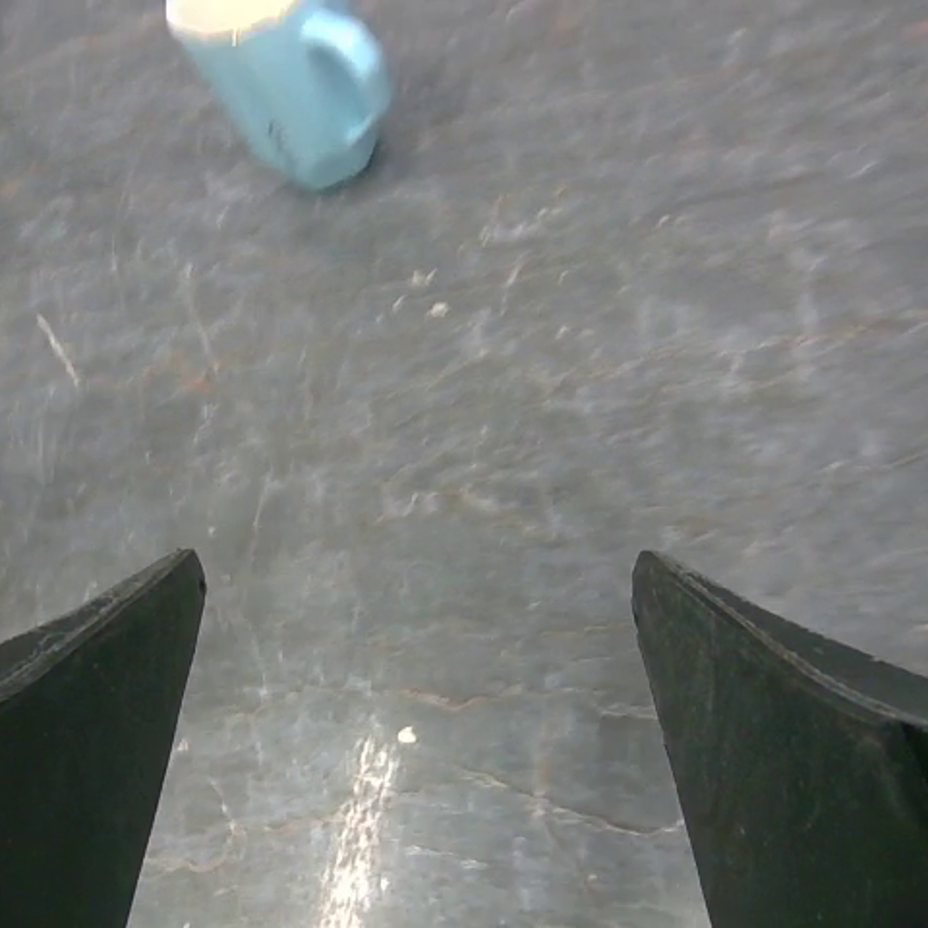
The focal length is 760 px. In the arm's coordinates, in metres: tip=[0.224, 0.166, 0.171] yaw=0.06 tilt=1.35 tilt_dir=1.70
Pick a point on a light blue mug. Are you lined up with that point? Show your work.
Light blue mug: at (294, 68)
Where the gripper would land if lowered straight down: (537, 707)
Gap right in the image ≈ -0.081 m
Gap up in the image ≈ 0.280 m
Image right, in the arm's axes = (cos(yaw), sin(yaw)) = (cos(0.06), sin(0.06)) = (0.998, 0.060)
Image up, in the arm's axes = (-sin(yaw), cos(yaw)) = (-0.060, 0.998)
Move = gap right * image right + gap up * image up = -0.081 * (0.998, 0.060) + 0.280 * (-0.060, 0.998) = (-0.098, 0.275) m
New position = tip + move = (0.224, 0.166) + (-0.098, 0.275) = (0.126, 0.441) m
Distance to move = sqrt((-0.098)^2 + 0.275^2) = 0.292 m
Lined up (within 0.02 m)? 0.292 >= 0.02, so no
